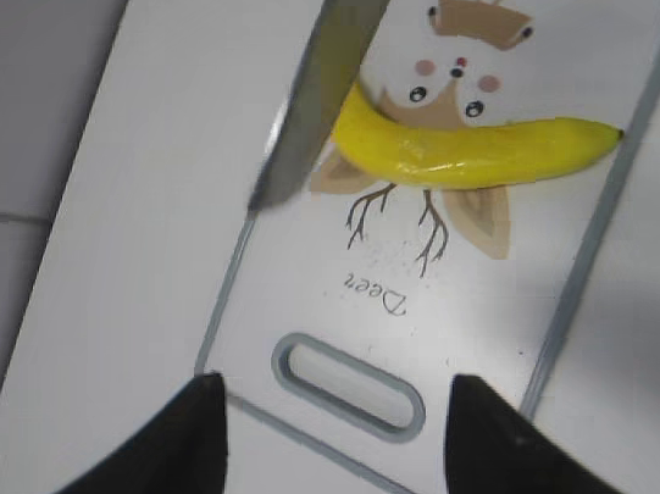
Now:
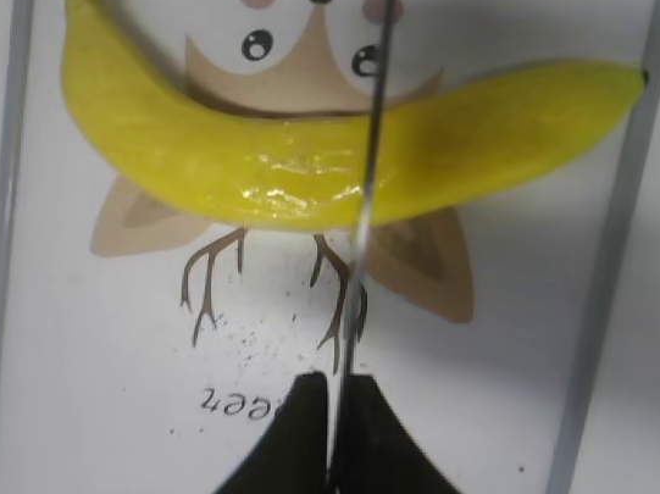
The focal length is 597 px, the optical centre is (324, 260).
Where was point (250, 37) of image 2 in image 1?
[415, 89]
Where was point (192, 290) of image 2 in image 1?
[353, 218]
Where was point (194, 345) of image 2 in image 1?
[348, 249]
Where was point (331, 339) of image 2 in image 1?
[423, 257]
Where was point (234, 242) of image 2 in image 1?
[382, 195]
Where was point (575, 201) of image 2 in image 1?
[577, 200]
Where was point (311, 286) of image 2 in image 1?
[418, 225]
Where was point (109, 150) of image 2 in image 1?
[333, 132]
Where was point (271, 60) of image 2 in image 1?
[423, 102]
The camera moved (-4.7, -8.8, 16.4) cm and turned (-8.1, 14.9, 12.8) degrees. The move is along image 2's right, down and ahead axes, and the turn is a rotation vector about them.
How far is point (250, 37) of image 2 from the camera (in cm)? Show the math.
In image 1: (415, 89)
Lens distortion: small
With the camera's turn undone = (415, 89) rotated by (8.1, -14.9, -12.8) degrees = (208, -7)
Shift in y = -7 - 37 = -44 px
Pixels from centre = -7 - 260 = -267 px
Depth = (focal length * move down - pixels from centre * move ahead) / shift = (597 * (-8.8) - (-267) * 16.4) / (-44) = (-5253.6 - (-4378.8)) / (-44) = -874.8 / (-44) = 19.9 cm
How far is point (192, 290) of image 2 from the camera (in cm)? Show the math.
In image 1: (353, 218)
Lens distortion: small
With the camera's turn undone = (353, 218) rotated by (8.1, -14.9, -12.8) degrees = (175, 142)
Shift in y = 142 - 290 = -148 px
Pixels from centre = 142 - 260 = -118 px
Depth = (focal length * move down - pixels from centre * move ahead) / shift = (597 * (-8.8) - (-118) * 16.4) / (-148) = (-5253.6 - (-1935.2)) / (-148) = -3318.4 / (-148) = 22.4 cm
